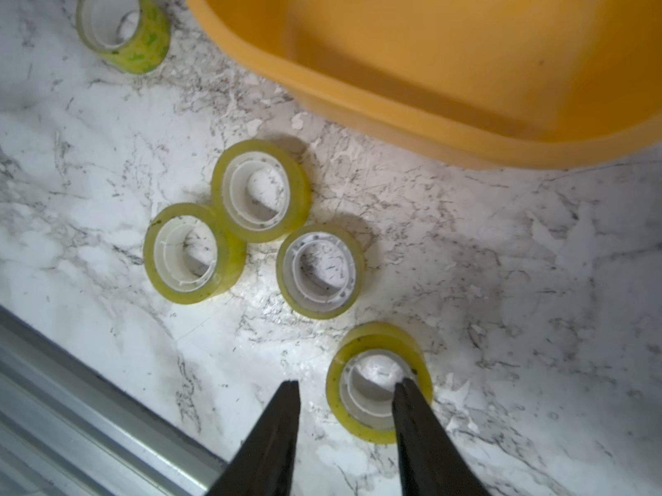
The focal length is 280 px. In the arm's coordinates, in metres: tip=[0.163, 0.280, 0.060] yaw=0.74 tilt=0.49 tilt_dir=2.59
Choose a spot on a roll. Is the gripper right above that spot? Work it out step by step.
Roll: at (187, 281)
Spot straight below the gripper: (360, 360)
Error right in the image ≈ -0.093 m
Error up in the image ≈ 0.031 m
Image right, in the arm's axes = (cos(yaw), sin(yaw)) = (cos(0.74), sin(0.74)) = (0.738, 0.674)
Image up, in the arm's axes = (-sin(yaw), cos(yaw)) = (-0.674, 0.738)
Move = error right × image right + error up × image up = -0.093 × (0.738, 0.674) + 0.031 × (-0.674, 0.738) = (-0.090, -0.040) m
Target = tip + move = (0.163, 0.280) + (-0.090, -0.040) = (0.073, 0.240) m
Distance to move = √((-0.090)² + (-0.040)²) = 0.098 m
Lined up (within 0.02 m)? 0.098 ≥ 0.02, so no
